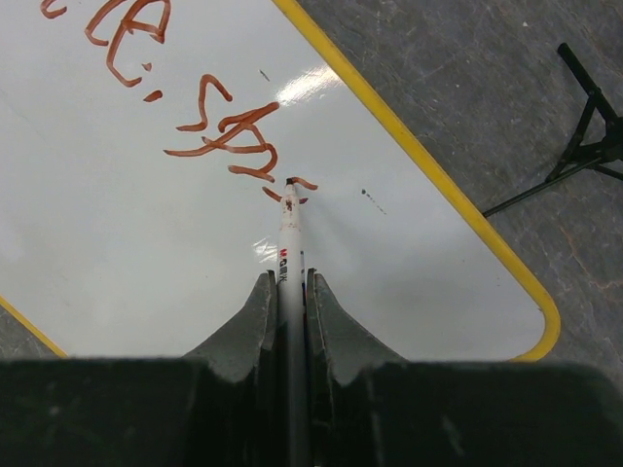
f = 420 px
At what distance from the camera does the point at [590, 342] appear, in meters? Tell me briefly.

Relative to the camera, the point at [590, 342] sits at a depth of 0.420 meters.

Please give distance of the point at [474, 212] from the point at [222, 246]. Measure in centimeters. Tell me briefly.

The Euclidean distance from the point at [474, 212] to the point at [222, 246] measures 12.0 centimeters.

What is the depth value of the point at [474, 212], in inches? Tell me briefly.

The point at [474, 212] appears at a camera distance of 6.9 inches.

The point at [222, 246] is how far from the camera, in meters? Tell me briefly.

From the lens, the point at [222, 246] is about 0.213 meters away.

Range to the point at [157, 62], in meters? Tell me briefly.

Seen from the camera, the point at [157, 62] lies at a depth of 0.181 meters.

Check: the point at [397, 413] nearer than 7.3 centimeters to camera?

Yep.

